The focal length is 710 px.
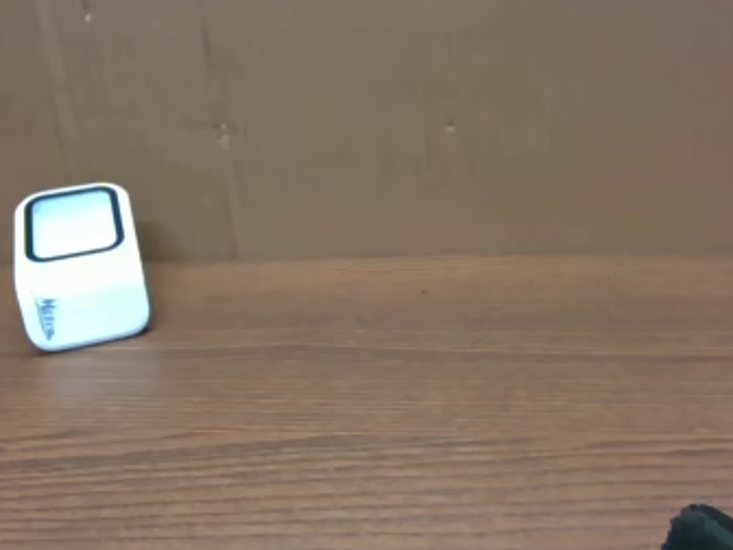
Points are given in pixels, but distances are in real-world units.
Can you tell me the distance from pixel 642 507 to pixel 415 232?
1.086 feet

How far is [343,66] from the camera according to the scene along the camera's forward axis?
1.890ft

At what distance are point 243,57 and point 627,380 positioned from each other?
15.07 inches

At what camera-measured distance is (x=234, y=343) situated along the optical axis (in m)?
0.514

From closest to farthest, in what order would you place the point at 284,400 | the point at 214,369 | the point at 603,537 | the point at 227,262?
the point at 603,537 < the point at 284,400 < the point at 214,369 < the point at 227,262

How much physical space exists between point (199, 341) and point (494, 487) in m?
0.250

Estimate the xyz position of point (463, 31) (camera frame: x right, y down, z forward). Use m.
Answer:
(0.075, -0.190, 0.558)

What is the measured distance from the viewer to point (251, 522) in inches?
13.82

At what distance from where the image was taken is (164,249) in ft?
2.170

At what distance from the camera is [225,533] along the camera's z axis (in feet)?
1.133

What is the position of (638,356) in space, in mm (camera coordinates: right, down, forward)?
(178, 54, 475)

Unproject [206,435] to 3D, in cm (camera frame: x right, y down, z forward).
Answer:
(-9.6, 9.6, 41.7)

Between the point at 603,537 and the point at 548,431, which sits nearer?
the point at 603,537

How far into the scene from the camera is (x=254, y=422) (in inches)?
16.80

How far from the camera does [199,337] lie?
20.72 inches

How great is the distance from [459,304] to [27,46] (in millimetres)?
424

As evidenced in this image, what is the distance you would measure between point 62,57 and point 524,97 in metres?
0.389

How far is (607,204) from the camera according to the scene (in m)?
0.606

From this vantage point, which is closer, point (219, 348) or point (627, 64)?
point (219, 348)

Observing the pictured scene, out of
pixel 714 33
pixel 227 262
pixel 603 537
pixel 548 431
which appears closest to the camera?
pixel 603 537

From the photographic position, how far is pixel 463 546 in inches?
13.14

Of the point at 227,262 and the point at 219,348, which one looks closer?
the point at 219,348

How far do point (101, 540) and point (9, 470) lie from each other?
0.300 feet
